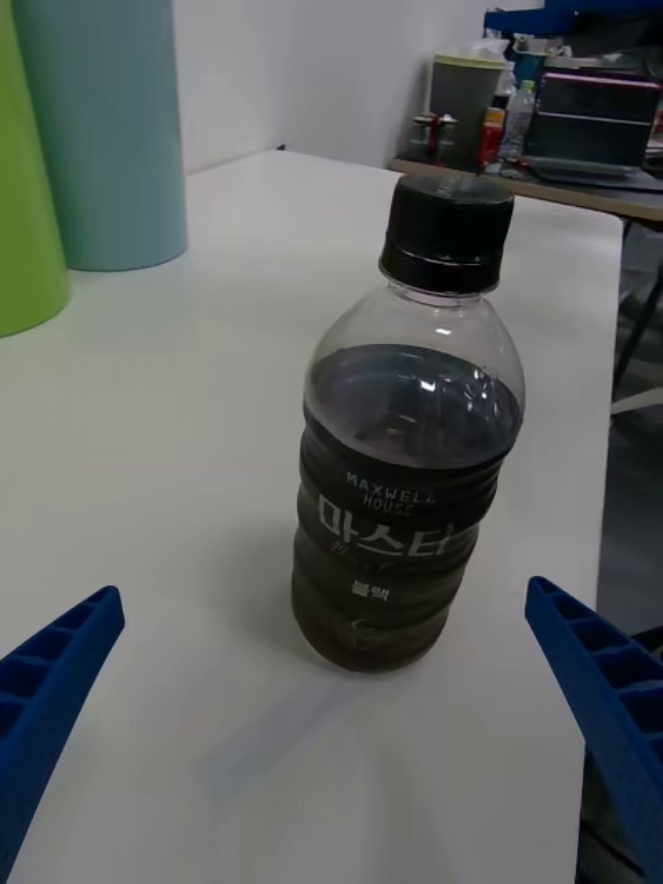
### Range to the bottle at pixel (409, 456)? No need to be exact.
The bottle at pixel (409, 456) sits about 15 cm away.

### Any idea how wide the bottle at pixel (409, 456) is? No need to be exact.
Probably around 6 cm.

